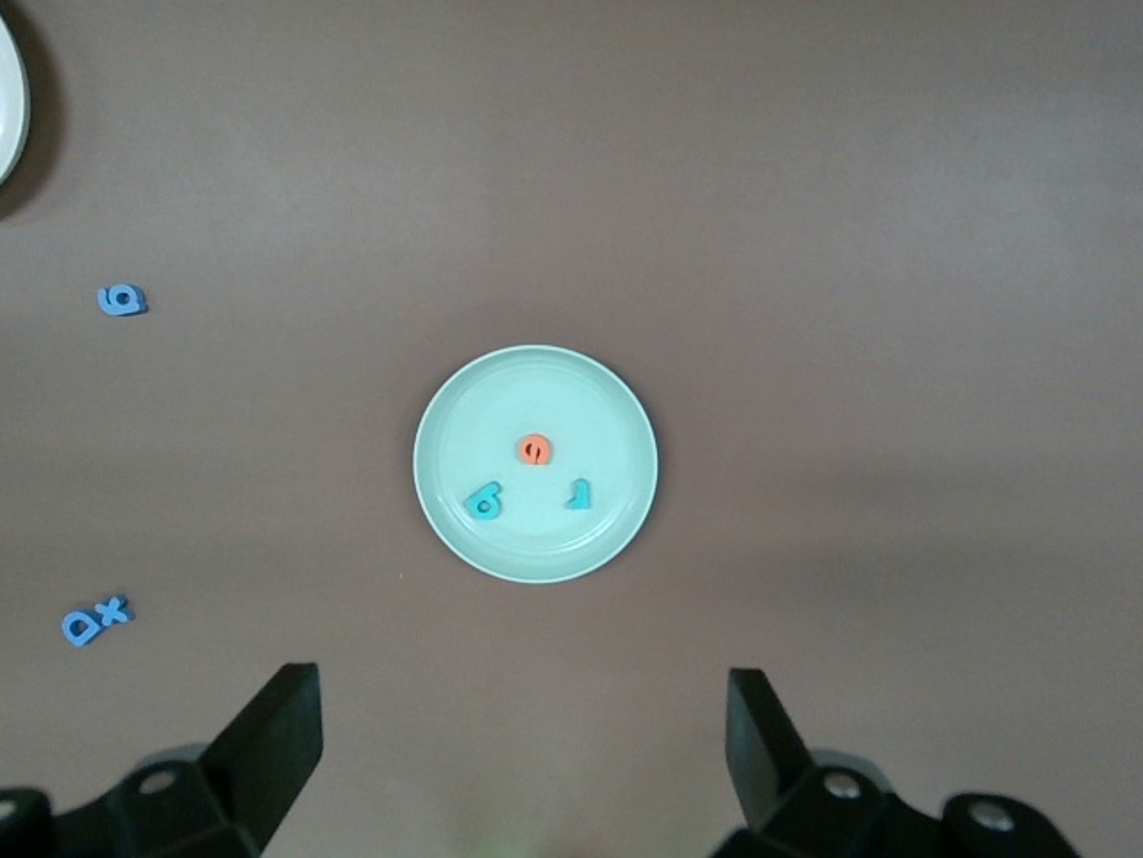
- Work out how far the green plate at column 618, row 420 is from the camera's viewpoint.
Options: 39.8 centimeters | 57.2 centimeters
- 57.2 centimeters
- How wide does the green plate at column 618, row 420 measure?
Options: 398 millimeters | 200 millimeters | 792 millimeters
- 200 millimeters
